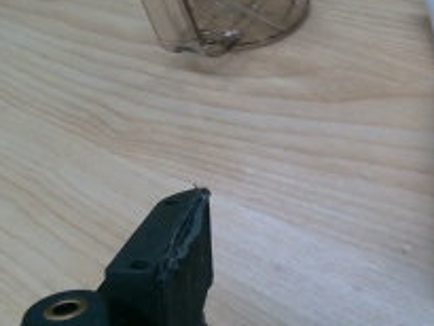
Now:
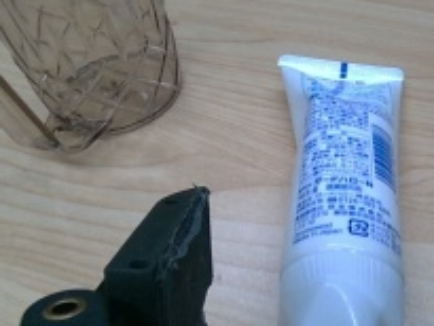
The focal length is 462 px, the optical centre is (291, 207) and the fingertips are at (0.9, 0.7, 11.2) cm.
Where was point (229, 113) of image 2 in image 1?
[362, 33]
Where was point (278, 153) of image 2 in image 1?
[418, 69]
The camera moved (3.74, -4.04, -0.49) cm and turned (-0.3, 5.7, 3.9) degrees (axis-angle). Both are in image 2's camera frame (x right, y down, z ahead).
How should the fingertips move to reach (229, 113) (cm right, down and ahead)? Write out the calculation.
In image 1: (362, 33)
Lens distortion: small
With the camera's turn undone = (362, 33) rotated by (0.3, -5.7, -3.9) degrees = (304, 29)
Shift in y = 29 - 113 = -84 px
Pixels from centre = 29 - 207 = -178 px
Depth = (focal length * move down - pixels from centre * move ahead) / shift = (462 * (-4.04) - (-178) * (-0.49)) / (-84) = (-1866.48 - 87.22) / (-84) = -1953.7 / (-84) = 23.3 cm
Right of the camera = (x - centre x) * depth / focal length = (229 - 291) * 23.3 / 462 = -3.1 cm
Down from the camera = (y - centre y) * depth / focal length = (113 - 207) * 23.3 / 462 = -4.7 cm
Offset = (right, down, depth) - fingertips = (-3.1, -4.7, 23.3) - (0.9, 0.7, 11.2) = (-4.0, -5.4, 12.1) cm
Between the fingers? no
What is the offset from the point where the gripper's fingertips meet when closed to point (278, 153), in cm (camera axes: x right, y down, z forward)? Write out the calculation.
In image 1: (418, 69)
Lens distortion: small
With the camera's turn undone = (418, 69) rotated by (0.3, -5.7, -3.9) degrees = (360, 63)
Shift in y = 63 - 153 = -90 px
Pixels from centre = 63 - 207 = -144 px
Depth = (focal length * move down - pixels from centre * move ahead) / shift = (462 * (-4.04) - (-144) * (-0.49)) / (-90) = (-1866.48 - 70.56) / (-90) = -1937.04 / (-90) = 21.5 cm
Right of the camera = (x - centre x) * depth / focal length = (278 - 291) * 21.5 / 462 = -0.6 cm
Down from the camera = (y - centre y) * depth / focal length = (153 - 207) * 21.5 / 462 = -2.5 cm
Offset = (right, down, depth) - fingertips = (-0.6, -2.5, 21.5) - (0.9, 0.7, 11.2) = (-1.5, -3.2, 10.3) cm
Between the fingers? no
